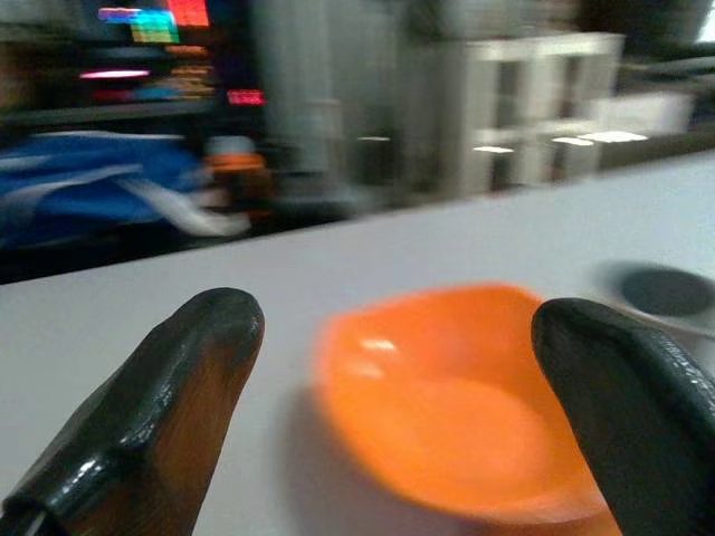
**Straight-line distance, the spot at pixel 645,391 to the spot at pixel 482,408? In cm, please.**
My estimate is 27.2 cm.

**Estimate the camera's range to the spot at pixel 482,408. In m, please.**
Approximately 0.323 m.

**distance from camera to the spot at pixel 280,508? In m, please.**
I'd estimate 0.263 m.

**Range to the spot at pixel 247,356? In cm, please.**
Roughly 9.3 cm.

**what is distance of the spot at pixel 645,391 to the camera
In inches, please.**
It's about 2.6 in away.

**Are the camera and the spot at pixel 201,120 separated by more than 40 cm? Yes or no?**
yes

